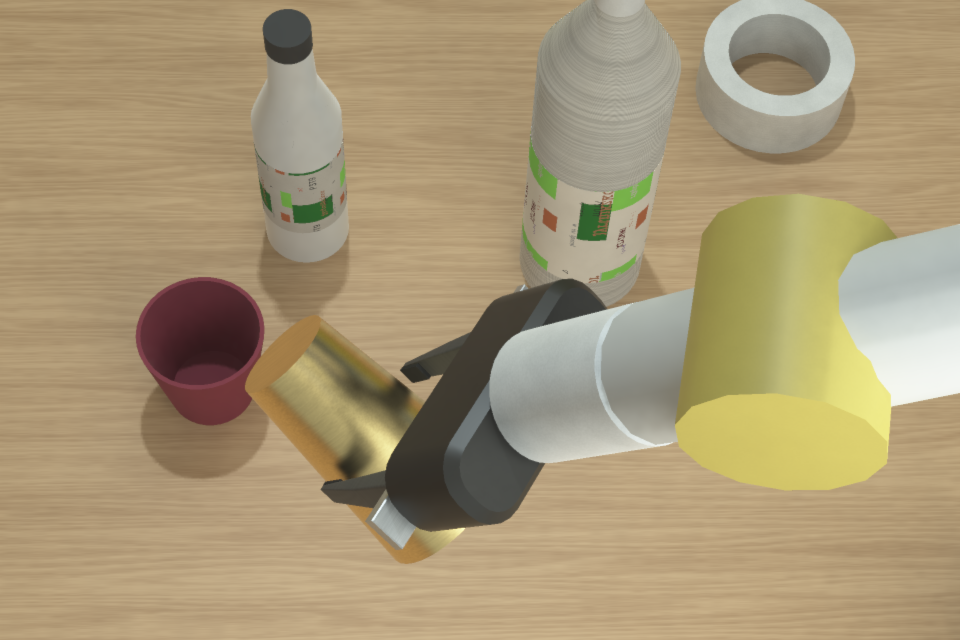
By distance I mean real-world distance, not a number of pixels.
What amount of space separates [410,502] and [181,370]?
1.808 feet

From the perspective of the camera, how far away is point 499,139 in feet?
4.44

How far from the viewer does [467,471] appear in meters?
0.70

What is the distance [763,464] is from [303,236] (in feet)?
2.28

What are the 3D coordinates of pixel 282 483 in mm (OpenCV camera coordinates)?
(-133, 110, 1212)

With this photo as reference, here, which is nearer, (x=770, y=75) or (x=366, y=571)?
(x=366, y=571)

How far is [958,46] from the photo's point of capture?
1408 mm

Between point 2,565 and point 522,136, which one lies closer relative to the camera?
point 2,565

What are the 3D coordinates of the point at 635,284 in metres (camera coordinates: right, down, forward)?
(0.112, -0.026, 1.295)

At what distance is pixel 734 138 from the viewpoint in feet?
4.44

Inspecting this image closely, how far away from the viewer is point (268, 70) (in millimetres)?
1136

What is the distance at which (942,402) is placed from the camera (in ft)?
4.12

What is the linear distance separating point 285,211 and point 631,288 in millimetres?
254

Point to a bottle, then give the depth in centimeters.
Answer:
[299, 146], 117.2 centimeters

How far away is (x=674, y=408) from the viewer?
63.5 centimetres

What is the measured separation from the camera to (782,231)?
1.973 feet

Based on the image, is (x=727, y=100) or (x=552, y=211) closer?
(x=552, y=211)

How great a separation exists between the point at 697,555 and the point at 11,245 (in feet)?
1.75
